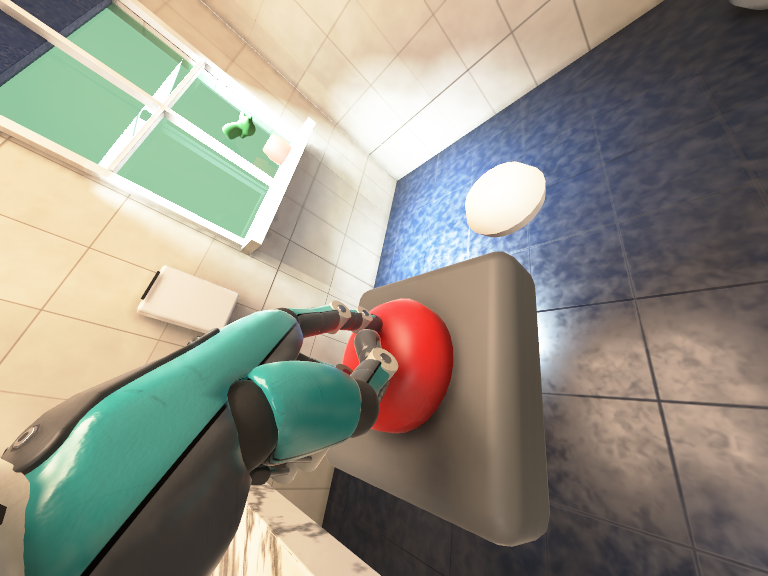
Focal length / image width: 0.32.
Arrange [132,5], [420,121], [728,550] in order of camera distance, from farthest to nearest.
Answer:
[420,121] > [132,5] > [728,550]

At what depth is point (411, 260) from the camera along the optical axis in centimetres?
176.0

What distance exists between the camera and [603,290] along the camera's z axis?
36.06 inches

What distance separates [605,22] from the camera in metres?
1.304

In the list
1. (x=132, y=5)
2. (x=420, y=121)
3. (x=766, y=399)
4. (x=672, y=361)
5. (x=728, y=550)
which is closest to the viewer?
(x=728, y=550)

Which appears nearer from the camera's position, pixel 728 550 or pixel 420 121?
pixel 728 550

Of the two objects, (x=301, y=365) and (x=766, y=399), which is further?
(x=766, y=399)

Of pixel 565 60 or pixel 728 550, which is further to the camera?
pixel 565 60

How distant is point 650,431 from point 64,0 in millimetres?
2538

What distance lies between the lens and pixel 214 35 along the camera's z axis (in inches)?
59.76

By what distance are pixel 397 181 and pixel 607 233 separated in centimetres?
172.8

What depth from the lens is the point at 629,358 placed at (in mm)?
797

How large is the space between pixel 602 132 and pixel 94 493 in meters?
1.636

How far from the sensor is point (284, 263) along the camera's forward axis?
60.03 inches

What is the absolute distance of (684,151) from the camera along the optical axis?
2.999 feet

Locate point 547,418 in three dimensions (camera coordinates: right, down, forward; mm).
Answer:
(528, 421, 880)

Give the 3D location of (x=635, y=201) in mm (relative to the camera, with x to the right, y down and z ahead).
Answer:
(884, -304, 958)

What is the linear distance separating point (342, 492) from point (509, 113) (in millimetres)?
2325

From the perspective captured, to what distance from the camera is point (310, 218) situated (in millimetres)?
1703

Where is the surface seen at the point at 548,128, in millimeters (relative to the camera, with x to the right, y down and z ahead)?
(837, -812, 1388)

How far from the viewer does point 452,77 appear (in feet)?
5.311

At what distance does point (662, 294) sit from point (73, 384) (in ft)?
6.227

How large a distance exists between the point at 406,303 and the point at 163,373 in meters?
0.107
